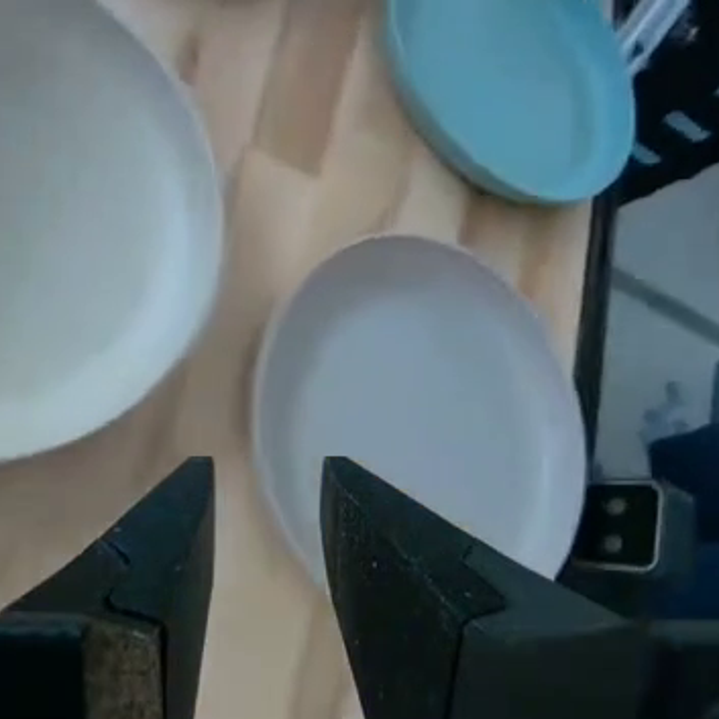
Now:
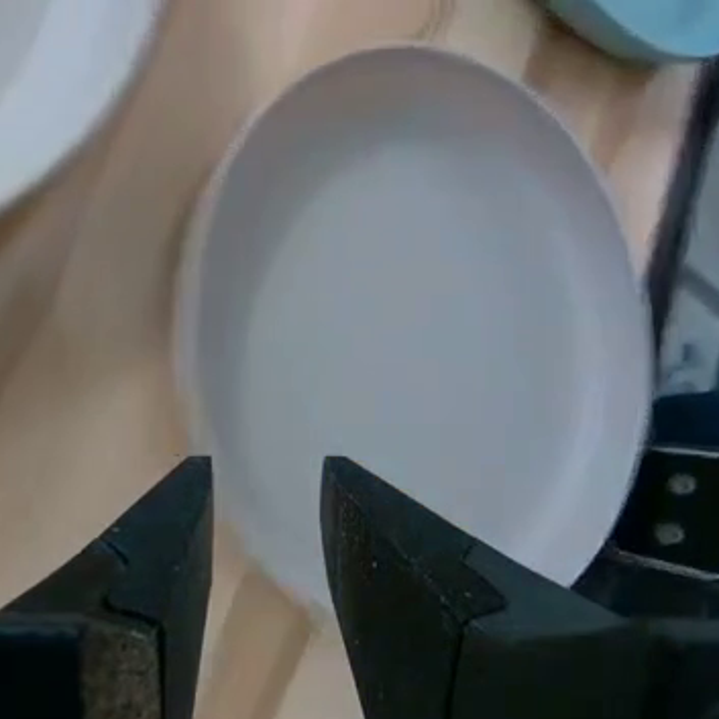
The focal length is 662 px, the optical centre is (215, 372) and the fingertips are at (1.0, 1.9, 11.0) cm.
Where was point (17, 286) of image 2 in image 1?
[147, 435]
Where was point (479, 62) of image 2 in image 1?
[426, 236]
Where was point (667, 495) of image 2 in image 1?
[607, 515]
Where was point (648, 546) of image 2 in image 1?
[599, 554]
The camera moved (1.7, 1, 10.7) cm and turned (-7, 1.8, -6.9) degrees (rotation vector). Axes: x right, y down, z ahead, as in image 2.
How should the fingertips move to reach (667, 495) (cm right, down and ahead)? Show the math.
In image 1: (607, 515)
Lens distortion: small
With the camera's turn undone = (607, 515) rotated by (7, -1.8, 6.9) degrees = (557, 473)
Disparity in x = 557 - 667 = -110 px
Pixels from centre = 557 - 215 = 342 px
Depth = (focal length * move right - pixels from centre * move ahead) / disparity = (662 * 1.7 - 342 * 10.7) / (-110) = (1125.4 - 3659.4) / (-110) = -2534 / (-110) = 23.0 cm
Right of the camera: about 15.9 cm
Down from the camera: about 4.4 cm
Offset = (right, down, depth) - fingertips = (15.9, 4.4, 23.0) - (1.0, 1.9, 11.0) = (14.9, 2.5, 12.0) cm
Between the fingers? no
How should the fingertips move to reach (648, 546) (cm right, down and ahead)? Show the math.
In image 1: (599, 554)
Lens distortion: small
With the camera's turn undone = (599, 554) rotated by (7, -1.8, 6.9) degrees = (543, 508)
Disparity in x = 543 - 648 = -105 px
Pixels from centre = 543 - 215 = 328 px
Depth = (focal length * move right - pixels from centre * move ahead) / disparity = (662 * 1.7 - 328 * 10.7) / (-105) = (1125.4 - 3509.6) / (-105) = -2384.2 / (-105) = 22.7 cm
Right of the camera: about 15.0 cm
Down from the camera: about 6.1 cm
Offset = (right, down, depth) - fingertips = (15.0, 6.1, 22.7) - (1.0, 1.9, 11.0) = (14.0, 4.2, 11.7) cm
Between the fingers? no
